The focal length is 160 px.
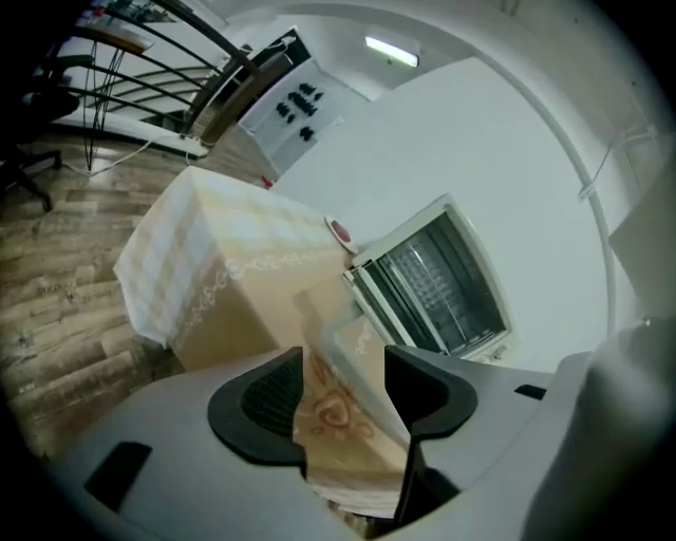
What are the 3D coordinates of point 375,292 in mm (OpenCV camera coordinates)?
(72, 49, 342)

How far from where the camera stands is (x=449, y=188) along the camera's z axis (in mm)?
545

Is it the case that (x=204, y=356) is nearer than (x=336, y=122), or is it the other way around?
(x=204, y=356)

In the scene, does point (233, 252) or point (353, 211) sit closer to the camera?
point (233, 252)

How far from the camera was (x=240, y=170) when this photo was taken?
68.33 inches

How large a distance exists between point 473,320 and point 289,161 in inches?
140.19

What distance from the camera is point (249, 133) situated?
2745 millimetres

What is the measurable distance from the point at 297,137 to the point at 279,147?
0.44 m

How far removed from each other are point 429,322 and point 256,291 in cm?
36.1

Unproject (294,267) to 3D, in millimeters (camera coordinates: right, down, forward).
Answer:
(-60, -2, 195)

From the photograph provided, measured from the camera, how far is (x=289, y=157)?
270.3cm

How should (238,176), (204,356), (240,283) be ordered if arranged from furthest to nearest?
(238,176) > (204,356) > (240,283)

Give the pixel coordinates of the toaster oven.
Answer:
(437, 280)

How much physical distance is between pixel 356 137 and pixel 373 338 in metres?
0.81

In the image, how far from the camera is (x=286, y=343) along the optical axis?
0.12m

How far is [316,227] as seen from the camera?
0.35 meters

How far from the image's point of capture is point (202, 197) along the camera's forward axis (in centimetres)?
12.2

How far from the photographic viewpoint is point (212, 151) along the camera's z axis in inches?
55.15
